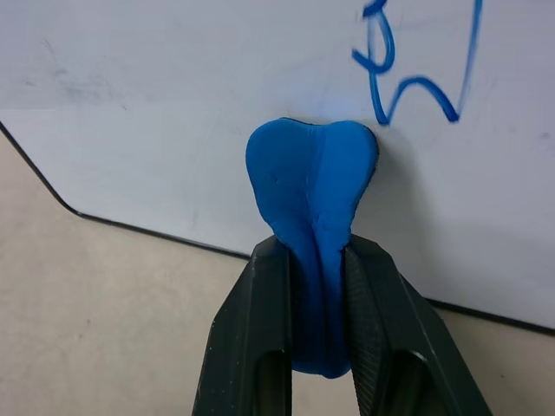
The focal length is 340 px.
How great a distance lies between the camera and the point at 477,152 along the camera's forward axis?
0.087m

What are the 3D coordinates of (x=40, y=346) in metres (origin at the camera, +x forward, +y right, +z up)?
(0.163, -0.112, -0.067)

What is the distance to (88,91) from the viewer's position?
12.0cm

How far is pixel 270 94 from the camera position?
0.098m

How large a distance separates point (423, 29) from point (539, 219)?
0.063 m

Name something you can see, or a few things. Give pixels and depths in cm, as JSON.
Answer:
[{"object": "eraser", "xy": [314, 185], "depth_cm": 9.0}, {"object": "drawings", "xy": [418, 81], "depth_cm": 8.1}]

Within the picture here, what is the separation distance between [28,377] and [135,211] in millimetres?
89

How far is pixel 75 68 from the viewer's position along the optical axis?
11.5cm

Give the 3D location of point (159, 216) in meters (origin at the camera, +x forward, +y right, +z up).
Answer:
(0.165, -0.055, -0.004)

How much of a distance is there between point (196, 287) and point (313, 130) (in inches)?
4.11

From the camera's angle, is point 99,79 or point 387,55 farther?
point 99,79

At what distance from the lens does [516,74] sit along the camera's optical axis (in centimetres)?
7.3

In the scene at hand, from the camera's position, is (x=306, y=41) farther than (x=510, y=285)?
No

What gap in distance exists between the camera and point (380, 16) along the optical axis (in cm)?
7.5

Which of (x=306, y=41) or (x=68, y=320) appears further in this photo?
(x=68, y=320)

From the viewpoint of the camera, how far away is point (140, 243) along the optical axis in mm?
183

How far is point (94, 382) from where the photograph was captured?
14.9cm

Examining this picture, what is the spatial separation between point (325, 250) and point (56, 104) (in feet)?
0.390
